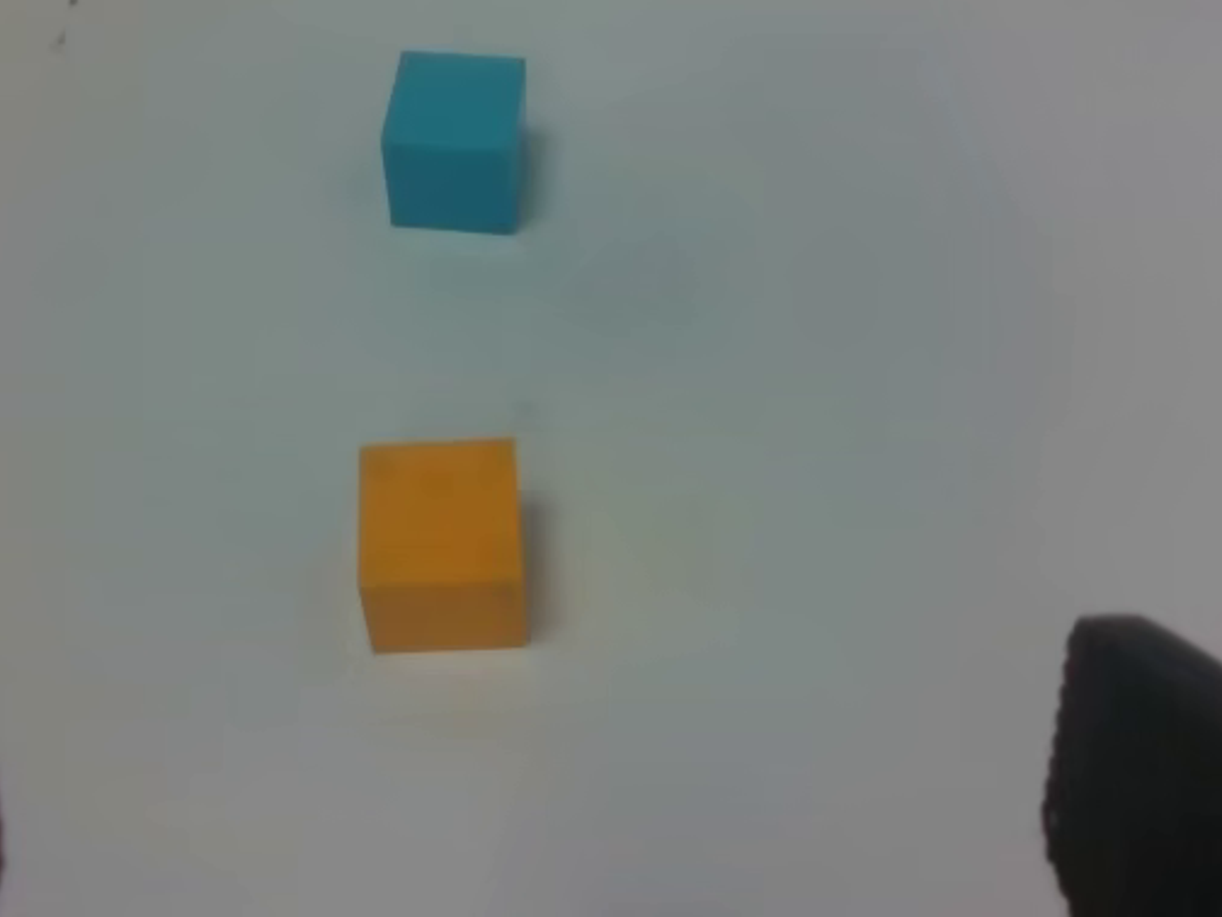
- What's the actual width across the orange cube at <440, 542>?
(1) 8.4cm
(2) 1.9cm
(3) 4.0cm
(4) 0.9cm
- 3
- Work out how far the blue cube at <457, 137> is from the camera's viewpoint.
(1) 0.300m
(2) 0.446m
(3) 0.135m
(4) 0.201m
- 2
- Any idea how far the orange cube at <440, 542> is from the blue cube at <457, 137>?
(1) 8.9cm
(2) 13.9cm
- 2
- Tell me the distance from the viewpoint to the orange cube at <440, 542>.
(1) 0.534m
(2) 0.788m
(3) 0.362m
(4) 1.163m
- 3
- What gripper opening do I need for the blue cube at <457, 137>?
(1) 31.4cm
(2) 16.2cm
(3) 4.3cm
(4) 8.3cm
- 3
